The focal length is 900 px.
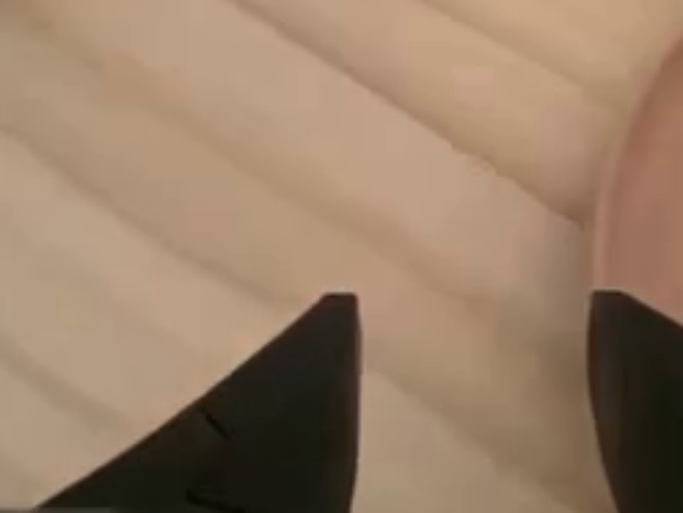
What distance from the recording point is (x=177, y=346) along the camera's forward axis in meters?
0.196

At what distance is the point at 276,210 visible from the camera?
0.204 meters

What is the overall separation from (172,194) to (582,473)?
108 millimetres

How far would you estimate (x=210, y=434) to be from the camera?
0.231 feet

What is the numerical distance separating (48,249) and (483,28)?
11.5 cm

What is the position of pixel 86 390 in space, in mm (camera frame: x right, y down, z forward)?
(-53, 27, 194)

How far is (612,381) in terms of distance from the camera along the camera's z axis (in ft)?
0.314

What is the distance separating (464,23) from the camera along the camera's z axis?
218mm

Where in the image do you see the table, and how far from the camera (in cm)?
(464, 415), 19.1 cm

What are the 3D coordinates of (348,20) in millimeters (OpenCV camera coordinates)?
(2, -59, 219)

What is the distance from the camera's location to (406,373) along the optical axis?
7.61 inches

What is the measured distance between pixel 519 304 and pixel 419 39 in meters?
0.070

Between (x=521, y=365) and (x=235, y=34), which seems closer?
(x=521, y=365)

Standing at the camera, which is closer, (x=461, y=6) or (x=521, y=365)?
(x=521, y=365)

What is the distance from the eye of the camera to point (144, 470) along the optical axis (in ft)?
0.215

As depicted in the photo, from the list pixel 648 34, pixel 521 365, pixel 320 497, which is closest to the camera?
pixel 320 497

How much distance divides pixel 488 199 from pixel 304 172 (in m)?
0.043

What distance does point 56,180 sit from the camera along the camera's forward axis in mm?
207
